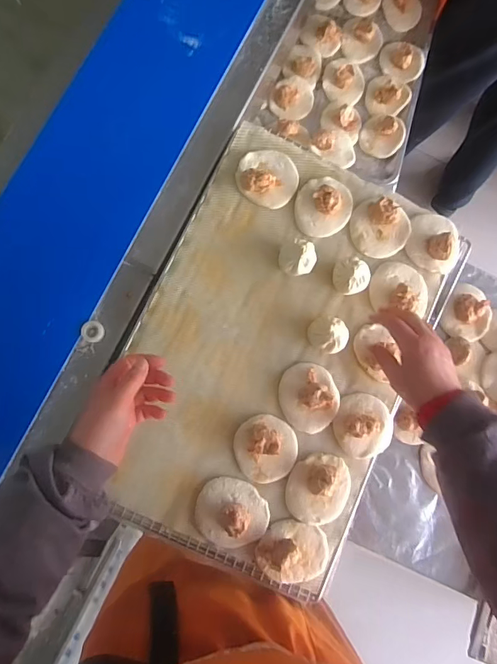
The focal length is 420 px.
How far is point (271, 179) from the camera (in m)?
0.627
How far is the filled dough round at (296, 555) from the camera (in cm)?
57.8
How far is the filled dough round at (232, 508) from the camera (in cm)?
57.7
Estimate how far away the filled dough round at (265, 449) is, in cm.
59.0
